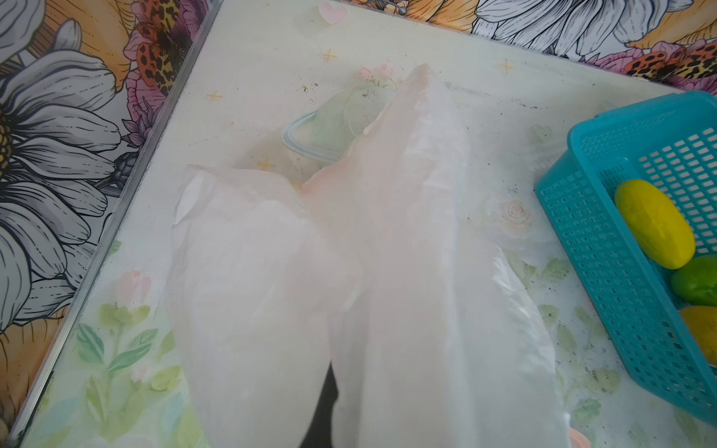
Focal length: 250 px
(1) Which has more distance from the camera: the spot at pixel (509, 246) or the spot at pixel (598, 77)?
Solution: the spot at pixel (598, 77)
(2) Where along the depth axis is the spot at pixel (541, 207), counting from the camera? Answer in cm.
Solution: 38.9 centimeters
(3) Let me know the depth of the spot at pixel (72, 139). Answer in cm.
Solution: 29.7 centimeters
(4) Find the depth of the spot at pixel (168, 301). Answer in cm.
Solution: 30.4 centimeters
